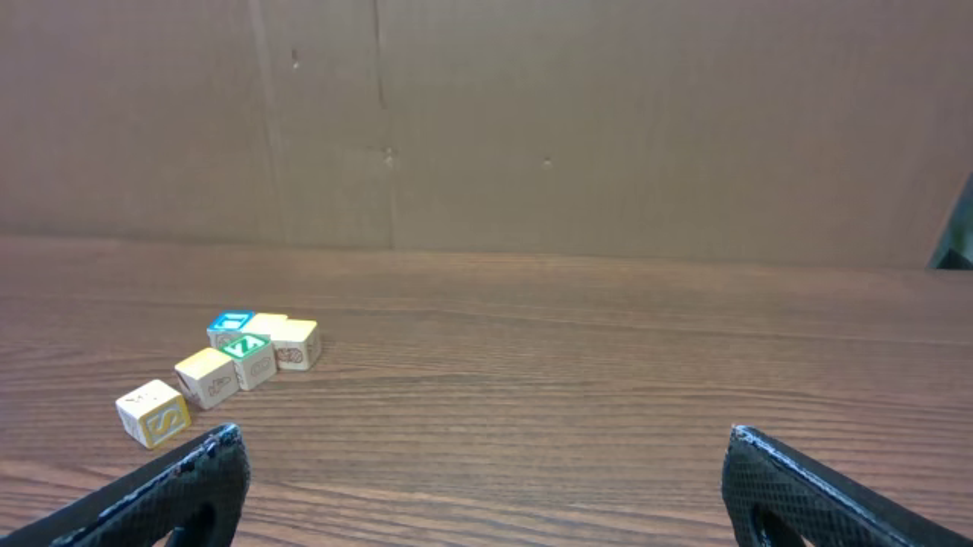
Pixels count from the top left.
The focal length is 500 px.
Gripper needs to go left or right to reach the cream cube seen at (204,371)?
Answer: left
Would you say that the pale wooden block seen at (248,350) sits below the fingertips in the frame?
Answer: Nope.
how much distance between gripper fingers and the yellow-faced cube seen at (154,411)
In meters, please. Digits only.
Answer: 0.327
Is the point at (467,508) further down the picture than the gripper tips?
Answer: Yep.
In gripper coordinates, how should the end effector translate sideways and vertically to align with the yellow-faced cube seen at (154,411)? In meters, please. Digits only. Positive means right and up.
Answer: [-0.222, -0.151]
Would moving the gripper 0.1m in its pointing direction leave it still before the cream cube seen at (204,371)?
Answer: Yep.
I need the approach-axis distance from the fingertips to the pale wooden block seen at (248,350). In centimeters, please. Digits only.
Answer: 25.6
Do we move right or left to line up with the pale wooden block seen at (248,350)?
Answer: left
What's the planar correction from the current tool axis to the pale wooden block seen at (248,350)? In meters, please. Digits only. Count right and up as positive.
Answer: [-0.187, -0.148]
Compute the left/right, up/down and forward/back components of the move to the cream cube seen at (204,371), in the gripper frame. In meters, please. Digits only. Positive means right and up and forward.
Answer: [-0.208, -0.148, 0.227]
